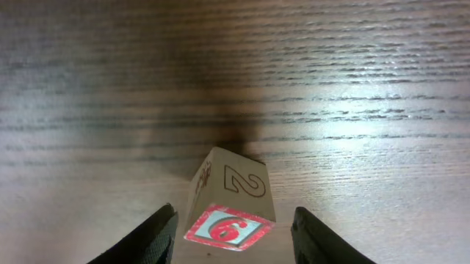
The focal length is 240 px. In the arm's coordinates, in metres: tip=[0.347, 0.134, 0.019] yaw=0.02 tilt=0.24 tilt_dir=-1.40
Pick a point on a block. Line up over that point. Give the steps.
Block: at (230, 218)
Spot straight below the gripper: (232, 218)
Gap right in the image: about -0.001 m
Gap up in the image: about 0.005 m
Image right, in the arm's axes = (cos(yaw), sin(yaw)) = (cos(0.02), sin(0.02)) = (1.000, 0.020)
Image up, in the arm's axes = (-sin(yaw), cos(yaw)) = (-0.020, 1.000)
Move = gap right * image right + gap up * image up = -0.001 * (1.000, 0.020) + 0.005 * (-0.020, 1.000) = (-0.001, 0.005) m
New position = tip + move = (0.347, 0.134) + (-0.001, 0.005) = (0.346, 0.139) m
Distance to move = sqrt((-0.001)^2 + 0.005^2) = 0.005 m
Lined up before moving (within 0.02 m)? 0.005 < 0.02, so yes
